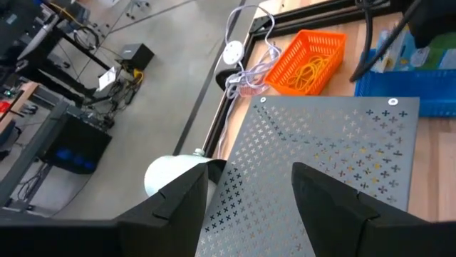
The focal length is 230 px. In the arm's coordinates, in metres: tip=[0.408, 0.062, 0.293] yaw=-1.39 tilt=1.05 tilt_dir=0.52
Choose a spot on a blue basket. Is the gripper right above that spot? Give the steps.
Blue basket: pixel (429, 85)
Spot straight below the gripper: (326, 234)
Offset right in the picture ≈ 0.189 m
Offset up in the picture ≈ 0.227 m
Picture right, in the arm's axes = (cos(yaw), sin(yaw)) = (cos(-1.39), sin(-1.39)) = (0.180, -0.984)
Picture up, in the arm's axes = (-sin(yaw), cos(yaw)) = (0.984, 0.180)
Move = offset right × picture right + offset up × picture up = 0.189 × (0.180, -0.984) + 0.227 × (0.984, 0.180) = (0.257, -0.145) m
Goal = tip + move = (0.408, 0.062) + (0.257, -0.145) = (0.665, -0.083) m
Distance to move = √(0.257² + (-0.145)²) = 0.295 m
Lined up (within 0.02 m)? 0.295 ≥ 0.02, so no
